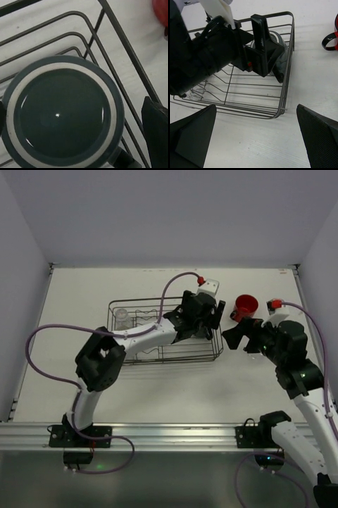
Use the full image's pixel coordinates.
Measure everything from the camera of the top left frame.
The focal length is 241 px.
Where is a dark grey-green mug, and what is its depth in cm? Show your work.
Location: (61, 118)
Endpoints: (6, 115), (124, 121)
Apparent size = √((124 − 6)² + (121 − 115)²) = 118 px
Real size ≈ 7.7 cm
Distance = focal length × real size ÷ apparent size = 241 × 7.7 ÷ 118 = 15.7 cm
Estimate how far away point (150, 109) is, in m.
0.130
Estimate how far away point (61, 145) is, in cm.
15.2
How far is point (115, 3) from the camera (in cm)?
29.0
